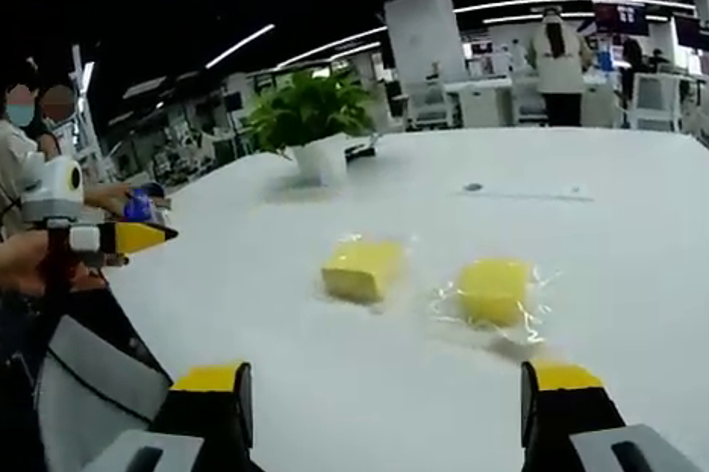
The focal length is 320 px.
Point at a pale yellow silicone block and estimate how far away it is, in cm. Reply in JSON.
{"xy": [361, 268], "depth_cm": 39.9}
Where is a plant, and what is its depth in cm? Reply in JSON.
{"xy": [314, 109], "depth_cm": 77.5}
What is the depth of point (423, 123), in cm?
356.0
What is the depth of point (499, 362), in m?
0.271
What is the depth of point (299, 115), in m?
0.792
